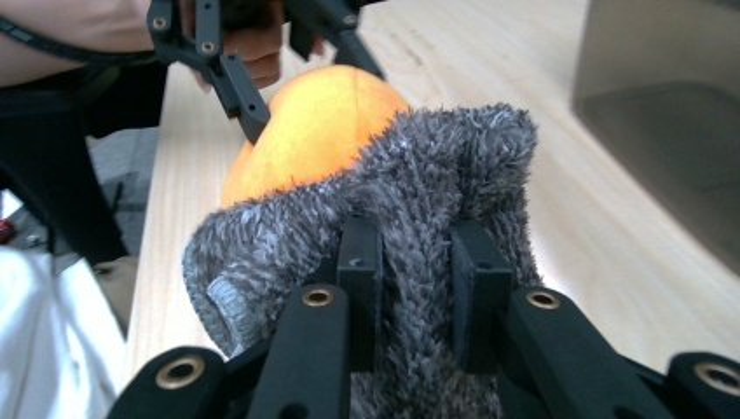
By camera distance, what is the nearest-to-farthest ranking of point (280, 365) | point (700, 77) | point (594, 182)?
point (280, 365)
point (700, 77)
point (594, 182)

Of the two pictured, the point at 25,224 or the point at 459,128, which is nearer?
the point at 459,128

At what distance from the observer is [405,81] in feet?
1.22

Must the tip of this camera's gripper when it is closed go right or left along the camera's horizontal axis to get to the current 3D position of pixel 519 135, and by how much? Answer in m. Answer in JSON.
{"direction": "right", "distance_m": 0.025}

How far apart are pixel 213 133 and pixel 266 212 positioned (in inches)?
11.33

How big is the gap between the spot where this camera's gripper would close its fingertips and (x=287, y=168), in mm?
46

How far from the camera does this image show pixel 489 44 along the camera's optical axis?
406mm

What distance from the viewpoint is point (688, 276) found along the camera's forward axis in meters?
0.20

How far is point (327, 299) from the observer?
67mm

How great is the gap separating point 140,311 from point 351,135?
0.18 m

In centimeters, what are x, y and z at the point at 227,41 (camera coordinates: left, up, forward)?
(7.9, 9.4, 21.0)

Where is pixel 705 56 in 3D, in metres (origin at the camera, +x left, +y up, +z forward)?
(-0.161, 0.073, 0.181)

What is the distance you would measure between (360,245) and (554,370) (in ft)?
0.13

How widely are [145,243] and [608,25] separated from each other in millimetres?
336

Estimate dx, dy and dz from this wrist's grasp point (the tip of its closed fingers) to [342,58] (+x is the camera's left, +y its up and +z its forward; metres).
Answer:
(0.023, 0.086, 0.087)

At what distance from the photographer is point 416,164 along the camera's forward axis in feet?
0.27

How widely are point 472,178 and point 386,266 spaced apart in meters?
0.03

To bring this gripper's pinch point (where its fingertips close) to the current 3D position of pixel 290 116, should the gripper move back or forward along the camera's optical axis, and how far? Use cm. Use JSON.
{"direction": "forward", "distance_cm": 3.1}

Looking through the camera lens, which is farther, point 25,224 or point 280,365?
point 25,224

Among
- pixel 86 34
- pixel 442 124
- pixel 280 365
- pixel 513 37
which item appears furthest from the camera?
pixel 513 37

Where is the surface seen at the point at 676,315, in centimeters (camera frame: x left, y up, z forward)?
(-15.1, -5.2, 18.5)

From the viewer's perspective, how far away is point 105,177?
4.689ft

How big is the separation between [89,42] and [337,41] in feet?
0.76

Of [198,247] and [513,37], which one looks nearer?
[198,247]

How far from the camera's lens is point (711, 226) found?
0.660ft

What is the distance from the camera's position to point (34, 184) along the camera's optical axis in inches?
16.11

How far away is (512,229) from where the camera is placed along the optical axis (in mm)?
92
